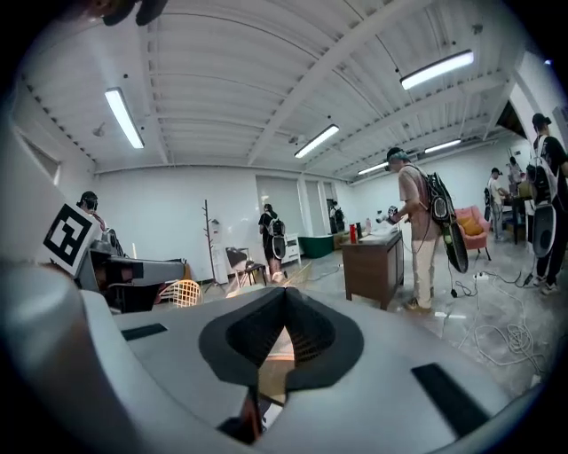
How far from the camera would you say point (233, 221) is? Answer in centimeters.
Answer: 310.6cm
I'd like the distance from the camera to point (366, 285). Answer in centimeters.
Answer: 110.1cm
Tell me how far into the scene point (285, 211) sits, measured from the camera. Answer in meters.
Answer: 4.048m
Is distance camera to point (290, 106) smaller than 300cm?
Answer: yes
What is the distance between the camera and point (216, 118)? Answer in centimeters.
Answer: 172.0cm
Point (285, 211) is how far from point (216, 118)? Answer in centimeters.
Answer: 292.9cm
